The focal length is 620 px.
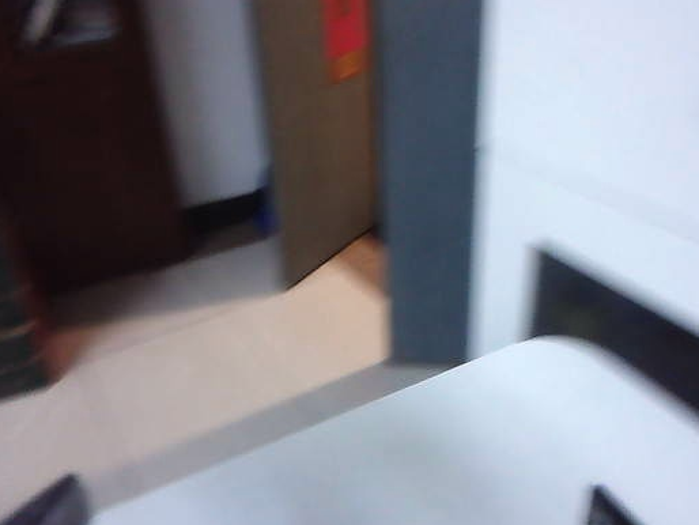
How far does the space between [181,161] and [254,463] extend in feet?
5.704

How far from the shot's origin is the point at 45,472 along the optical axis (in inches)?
52.68

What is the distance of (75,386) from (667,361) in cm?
145.7

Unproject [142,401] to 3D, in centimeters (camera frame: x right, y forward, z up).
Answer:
(-48.6, 150.9, -32.7)

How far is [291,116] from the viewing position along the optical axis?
1.733 metres

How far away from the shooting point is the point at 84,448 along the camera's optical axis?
4.571 ft

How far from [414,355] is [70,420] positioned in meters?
0.813

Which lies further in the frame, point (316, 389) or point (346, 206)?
point (346, 206)

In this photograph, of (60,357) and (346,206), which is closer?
(60,357)

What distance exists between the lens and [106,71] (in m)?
1.721

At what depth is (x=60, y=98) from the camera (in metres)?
1.681

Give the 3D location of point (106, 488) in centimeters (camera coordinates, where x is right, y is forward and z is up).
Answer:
(-48.4, 129.4, -45.3)

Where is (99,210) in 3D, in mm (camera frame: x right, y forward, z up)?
(-726, 1863, 154)

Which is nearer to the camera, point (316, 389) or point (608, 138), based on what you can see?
point (608, 138)

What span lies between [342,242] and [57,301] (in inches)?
34.63

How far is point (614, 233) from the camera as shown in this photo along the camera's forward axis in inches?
17.27

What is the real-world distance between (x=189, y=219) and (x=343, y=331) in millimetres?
774

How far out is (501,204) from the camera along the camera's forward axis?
53.2 cm

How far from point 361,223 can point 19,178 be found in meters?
1.032

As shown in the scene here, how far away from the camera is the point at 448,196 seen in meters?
1.324

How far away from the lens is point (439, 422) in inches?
16.61

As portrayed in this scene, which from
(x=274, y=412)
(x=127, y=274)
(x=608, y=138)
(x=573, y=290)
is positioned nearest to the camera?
(x=608, y=138)

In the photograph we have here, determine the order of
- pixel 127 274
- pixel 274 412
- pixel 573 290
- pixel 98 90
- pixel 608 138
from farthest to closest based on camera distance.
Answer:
pixel 127 274 > pixel 98 90 > pixel 274 412 > pixel 573 290 > pixel 608 138
